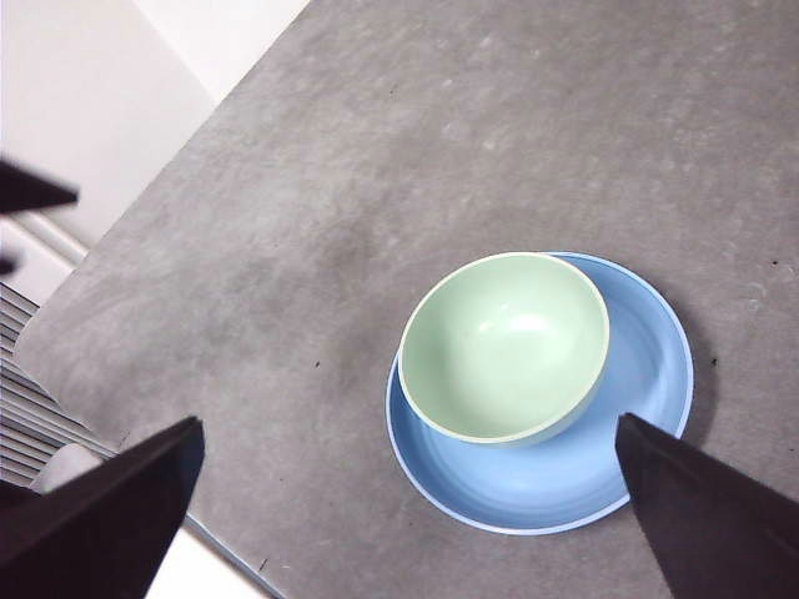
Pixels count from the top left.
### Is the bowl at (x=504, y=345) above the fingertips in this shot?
Yes.

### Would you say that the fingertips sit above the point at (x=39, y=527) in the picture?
Yes.

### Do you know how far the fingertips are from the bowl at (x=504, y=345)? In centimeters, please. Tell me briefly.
About 29.5 centimetres from the bowl at (x=504, y=345).

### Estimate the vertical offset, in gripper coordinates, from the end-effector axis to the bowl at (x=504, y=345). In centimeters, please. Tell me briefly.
You'd move 10.8 centimetres down.

